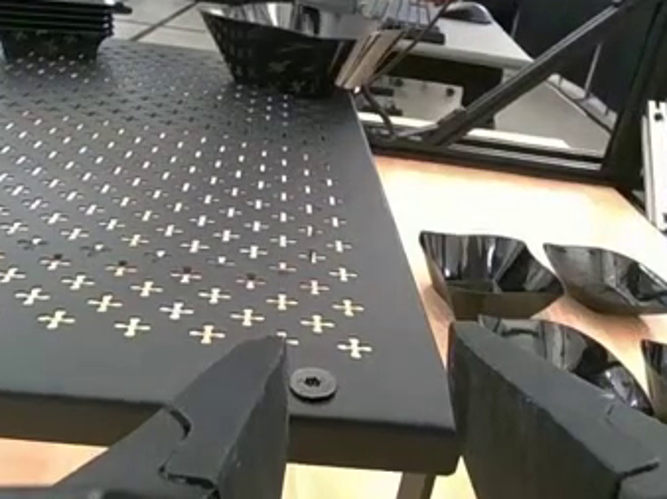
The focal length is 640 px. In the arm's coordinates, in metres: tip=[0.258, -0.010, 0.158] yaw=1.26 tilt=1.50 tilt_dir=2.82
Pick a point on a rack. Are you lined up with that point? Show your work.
Rack: pixel (368, 446)
Where the gripper would land if lowered vertically: (342, 439)
Gap right in the image ≈ 0.005 m
Gap up in the image ≈ 0.003 m
Image right, in the arm's axes = (cos(yaw), sin(yaw)) = (cos(1.26), sin(1.26)) = (0.306, 0.952)
Image up, in the arm's axes = (-sin(yaw), cos(yaw)) = (-0.952, 0.306)
Move = gap right * image right + gap up * image up = 0.005 * (0.306, 0.952) + 0.003 * (-0.952, 0.306) = (-0.001, 0.006) m
Goal = tip + move = (0.258, -0.010) + (-0.001, 0.006) = (0.257, -0.004) m
Distance to move = sqrt((-0.001)^2 + 0.006^2) = 0.006 m
Lined up (within 0.02 m)? 0.006 < 0.02, so yes
